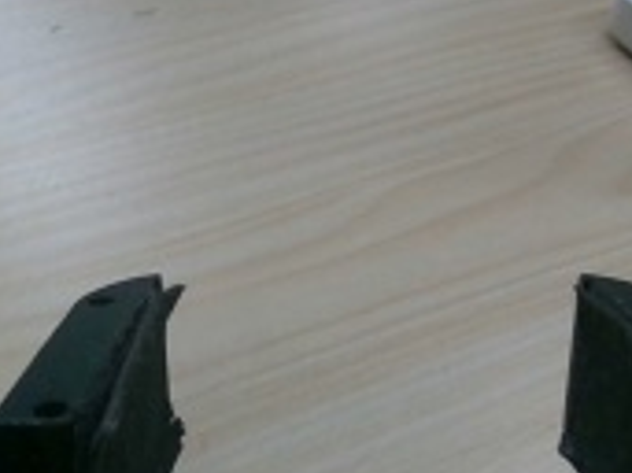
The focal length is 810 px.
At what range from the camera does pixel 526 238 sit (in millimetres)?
219

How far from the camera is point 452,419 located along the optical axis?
0.175m

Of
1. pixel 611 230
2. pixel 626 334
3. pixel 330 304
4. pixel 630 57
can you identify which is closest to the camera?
pixel 626 334

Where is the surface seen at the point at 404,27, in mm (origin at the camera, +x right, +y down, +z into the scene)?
(33, -76, 299)

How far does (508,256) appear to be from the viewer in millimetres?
213

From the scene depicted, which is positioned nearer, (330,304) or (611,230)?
(330,304)

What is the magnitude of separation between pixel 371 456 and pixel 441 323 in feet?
0.138

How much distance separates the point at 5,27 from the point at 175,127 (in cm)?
8.8

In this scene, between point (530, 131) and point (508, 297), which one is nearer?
point (508, 297)

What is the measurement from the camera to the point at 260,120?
253 mm

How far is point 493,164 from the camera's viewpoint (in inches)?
9.51

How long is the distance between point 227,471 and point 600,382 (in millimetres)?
92

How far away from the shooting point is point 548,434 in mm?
173

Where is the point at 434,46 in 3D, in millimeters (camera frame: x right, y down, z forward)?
(42, -68, 291)

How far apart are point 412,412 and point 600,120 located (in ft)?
0.443

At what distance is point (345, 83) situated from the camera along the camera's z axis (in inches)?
10.63

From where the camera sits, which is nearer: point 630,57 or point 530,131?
point 530,131

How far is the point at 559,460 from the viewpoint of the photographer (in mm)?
168

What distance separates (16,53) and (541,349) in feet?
0.650

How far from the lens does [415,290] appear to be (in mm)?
203

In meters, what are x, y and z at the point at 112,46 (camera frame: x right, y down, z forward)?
(-0.071, -0.066, 0.282)

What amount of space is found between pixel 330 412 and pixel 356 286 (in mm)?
39

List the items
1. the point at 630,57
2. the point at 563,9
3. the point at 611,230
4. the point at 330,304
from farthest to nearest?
the point at 563,9 > the point at 630,57 > the point at 611,230 > the point at 330,304
